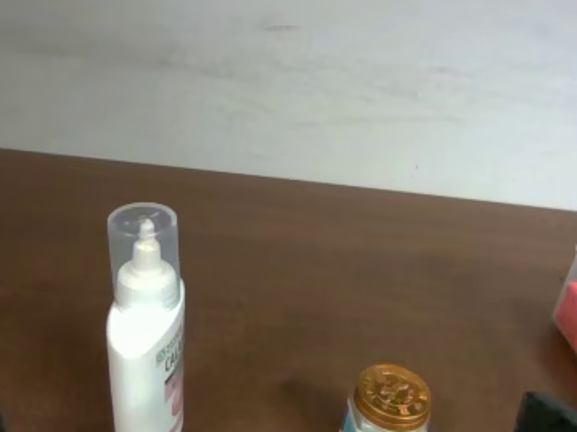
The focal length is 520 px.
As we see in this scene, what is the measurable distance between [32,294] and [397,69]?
1.400 feet

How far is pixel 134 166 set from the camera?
62.3cm

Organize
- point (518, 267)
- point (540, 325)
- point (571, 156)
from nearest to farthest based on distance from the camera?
point (540, 325), point (518, 267), point (571, 156)

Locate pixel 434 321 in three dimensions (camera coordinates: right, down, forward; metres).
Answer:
(0.115, 0.084, 0.414)

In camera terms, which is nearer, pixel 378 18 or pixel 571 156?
pixel 378 18

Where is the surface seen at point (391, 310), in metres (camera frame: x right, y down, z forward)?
(0.082, 0.077, 0.420)

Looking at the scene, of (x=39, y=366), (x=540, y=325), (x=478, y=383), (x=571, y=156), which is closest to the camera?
(x=39, y=366)

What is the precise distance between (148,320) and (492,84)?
495 millimetres

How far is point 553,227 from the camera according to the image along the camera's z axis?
599 mm

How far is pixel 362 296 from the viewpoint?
434 mm

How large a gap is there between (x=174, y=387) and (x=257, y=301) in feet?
0.54

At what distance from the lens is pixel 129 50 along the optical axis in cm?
57.9

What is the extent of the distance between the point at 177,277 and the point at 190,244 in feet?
0.80

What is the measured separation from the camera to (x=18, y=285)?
15.46 inches

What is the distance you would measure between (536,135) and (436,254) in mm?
213

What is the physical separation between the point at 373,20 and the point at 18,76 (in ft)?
1.33

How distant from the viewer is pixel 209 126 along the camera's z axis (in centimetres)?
61.4

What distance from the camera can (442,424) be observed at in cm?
31.9

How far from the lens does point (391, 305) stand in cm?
42.7

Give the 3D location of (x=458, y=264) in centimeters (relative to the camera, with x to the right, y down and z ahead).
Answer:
(16.1, 4.6, 50.0)

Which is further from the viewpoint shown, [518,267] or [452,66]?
[452,66]

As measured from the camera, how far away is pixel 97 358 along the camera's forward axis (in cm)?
33.3

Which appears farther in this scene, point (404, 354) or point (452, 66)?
point (452, 66)
